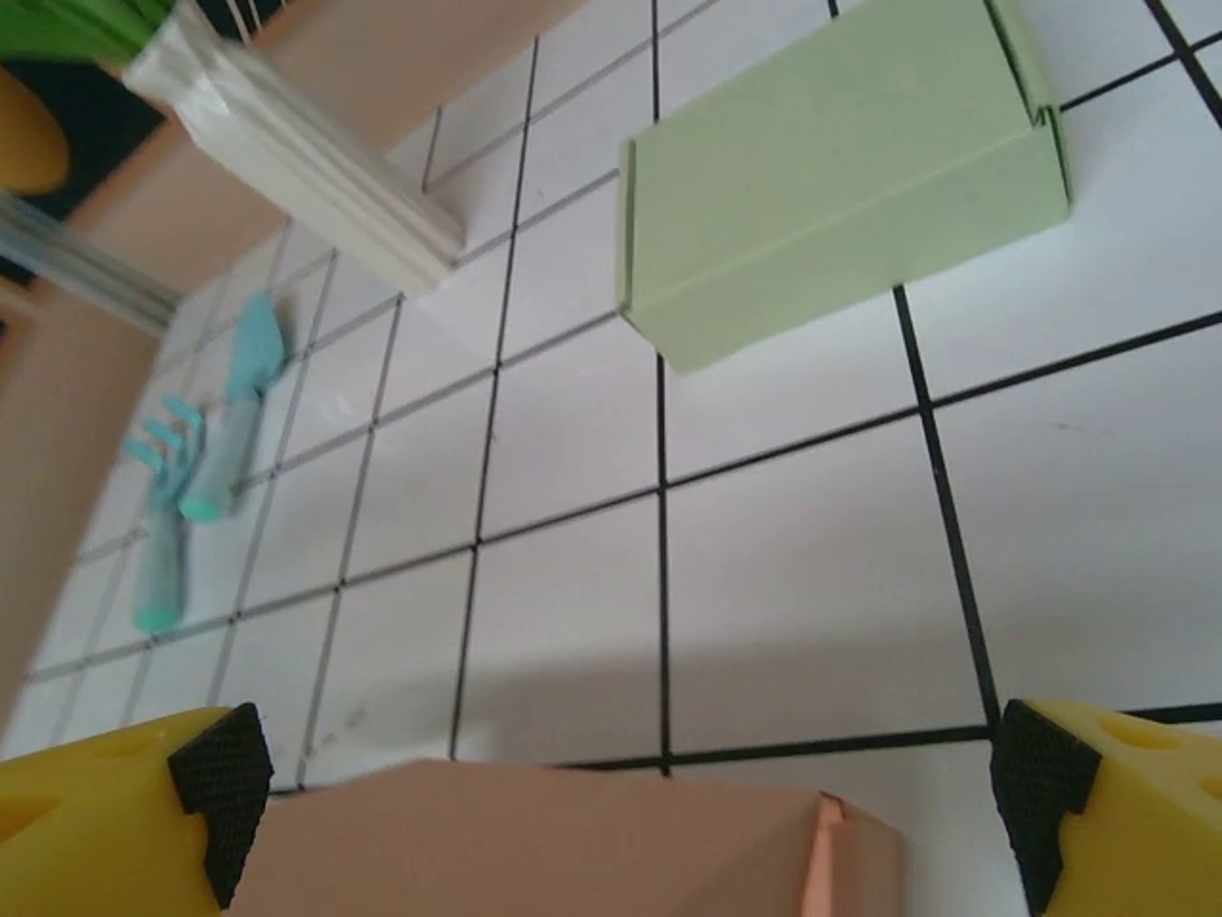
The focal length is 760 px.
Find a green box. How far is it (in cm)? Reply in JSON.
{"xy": [884, 151], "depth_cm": 24.2}
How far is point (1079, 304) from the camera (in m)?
0.226
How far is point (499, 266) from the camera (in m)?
0.436
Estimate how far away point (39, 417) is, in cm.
72.5
